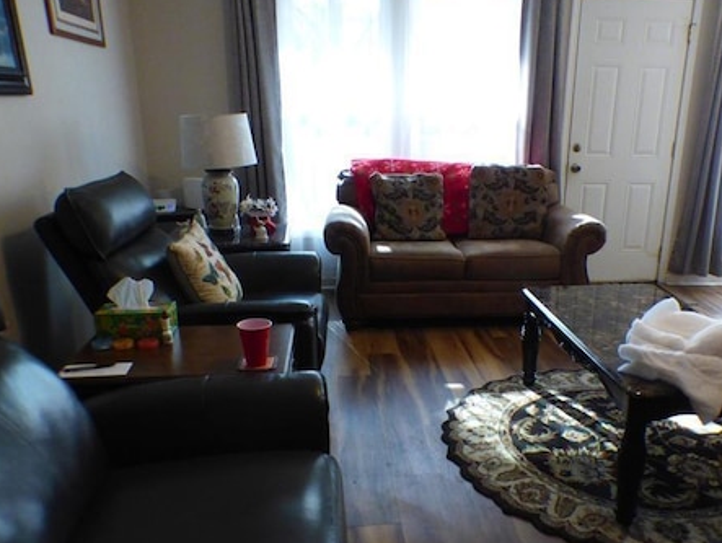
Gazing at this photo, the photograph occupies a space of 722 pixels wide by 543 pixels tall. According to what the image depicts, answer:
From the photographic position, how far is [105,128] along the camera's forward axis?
3.35 metres

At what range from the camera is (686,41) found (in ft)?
14.0

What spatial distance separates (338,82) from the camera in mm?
4160

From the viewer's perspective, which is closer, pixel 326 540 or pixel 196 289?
pixel 326 540

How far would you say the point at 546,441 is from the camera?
2.33 metres

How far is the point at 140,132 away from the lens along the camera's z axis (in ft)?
13.4

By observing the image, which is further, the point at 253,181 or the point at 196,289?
the point at 253,181

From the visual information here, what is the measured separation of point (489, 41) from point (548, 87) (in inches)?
19.9

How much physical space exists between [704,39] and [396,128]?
7.51 ft

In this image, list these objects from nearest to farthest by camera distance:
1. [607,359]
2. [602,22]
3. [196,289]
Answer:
[607,359] → [196,289] → [602,22]

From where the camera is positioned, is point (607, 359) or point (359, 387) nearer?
point (607, 359)

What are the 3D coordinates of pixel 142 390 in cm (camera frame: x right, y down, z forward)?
(-53, 29, 152)

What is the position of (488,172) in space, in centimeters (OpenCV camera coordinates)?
(84, -65, 398)

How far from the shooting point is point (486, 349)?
10.9ft

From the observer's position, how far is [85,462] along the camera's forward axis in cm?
135

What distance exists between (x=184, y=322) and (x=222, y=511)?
1062 mm

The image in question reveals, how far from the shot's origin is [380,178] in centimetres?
391

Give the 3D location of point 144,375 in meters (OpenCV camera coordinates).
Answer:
(-0.57, 0.28, 1.66)

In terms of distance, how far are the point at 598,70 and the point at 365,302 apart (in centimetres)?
240

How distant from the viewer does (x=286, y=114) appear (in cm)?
421

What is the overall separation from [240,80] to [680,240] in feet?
11.1

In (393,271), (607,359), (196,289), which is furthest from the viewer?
(393,271)

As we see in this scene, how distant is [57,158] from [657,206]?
13.1 ft
